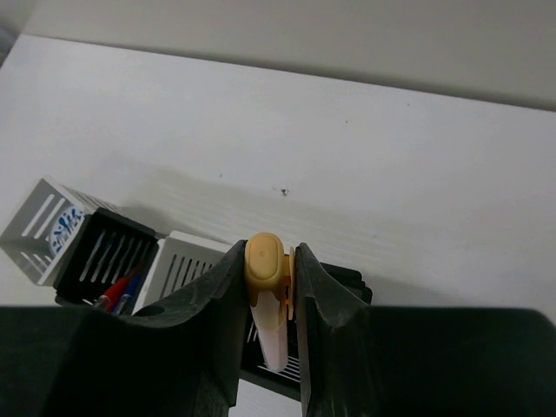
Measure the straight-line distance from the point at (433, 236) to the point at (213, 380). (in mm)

274 mm.

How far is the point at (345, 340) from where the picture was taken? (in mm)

44 mm.

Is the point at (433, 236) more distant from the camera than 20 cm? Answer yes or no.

Yes.

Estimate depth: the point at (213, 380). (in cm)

8.9 cm.

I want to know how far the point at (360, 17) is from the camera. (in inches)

11.4 in.

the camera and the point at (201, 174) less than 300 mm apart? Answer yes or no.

No.

